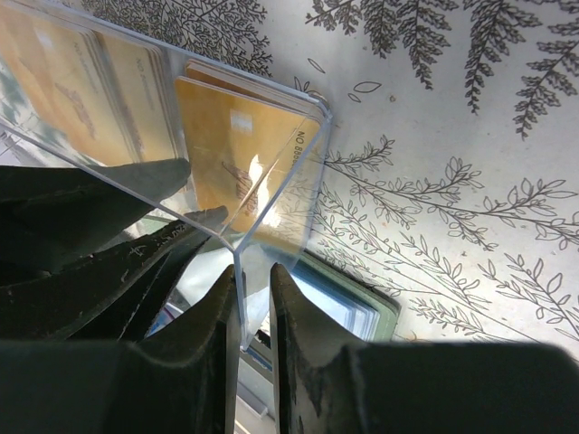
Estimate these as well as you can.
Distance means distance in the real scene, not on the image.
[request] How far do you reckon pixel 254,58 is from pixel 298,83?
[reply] 19 mm.
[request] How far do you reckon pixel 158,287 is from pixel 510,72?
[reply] 134 mm.
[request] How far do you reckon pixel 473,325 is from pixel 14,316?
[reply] 158 mm.
